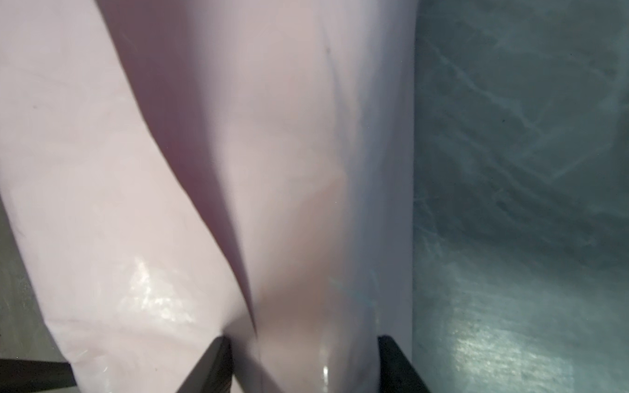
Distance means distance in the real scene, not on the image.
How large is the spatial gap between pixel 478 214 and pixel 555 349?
5.1 centimetres

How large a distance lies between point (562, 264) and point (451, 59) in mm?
80

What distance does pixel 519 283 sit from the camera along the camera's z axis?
0.123 meters

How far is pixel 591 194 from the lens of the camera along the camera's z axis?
10.8cm

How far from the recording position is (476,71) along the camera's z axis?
0.385 feet

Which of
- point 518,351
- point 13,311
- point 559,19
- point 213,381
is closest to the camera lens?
point 213,381

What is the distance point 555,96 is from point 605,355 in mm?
85

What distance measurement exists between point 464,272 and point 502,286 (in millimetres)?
14

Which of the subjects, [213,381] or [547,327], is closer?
[213,381]

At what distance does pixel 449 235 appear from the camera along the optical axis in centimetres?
13.3

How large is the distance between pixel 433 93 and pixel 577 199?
0.196ft

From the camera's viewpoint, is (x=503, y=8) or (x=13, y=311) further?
(x=13, y=311)

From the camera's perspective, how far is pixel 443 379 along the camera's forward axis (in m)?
0.145

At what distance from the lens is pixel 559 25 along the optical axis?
0.340 feet

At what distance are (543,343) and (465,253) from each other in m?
0.039

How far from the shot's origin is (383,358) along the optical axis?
0.087 meters

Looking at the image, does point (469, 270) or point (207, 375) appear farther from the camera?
point (469, 270)

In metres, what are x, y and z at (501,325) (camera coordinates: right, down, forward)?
(0.073, 0.047, 0.129)

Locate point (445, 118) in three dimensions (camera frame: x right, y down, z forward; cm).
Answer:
(5.2, -3.0, 12.5)

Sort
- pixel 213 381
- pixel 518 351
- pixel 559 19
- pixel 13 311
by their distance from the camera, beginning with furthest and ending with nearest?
1. pixel 13 311
2. pixel 518 351
3. pixel 559 19
4. pixel 213 381

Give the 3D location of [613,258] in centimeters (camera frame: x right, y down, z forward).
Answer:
(9.9, 1.9, 10.8)

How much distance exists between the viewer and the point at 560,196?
112 mm

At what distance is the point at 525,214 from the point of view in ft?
0.388
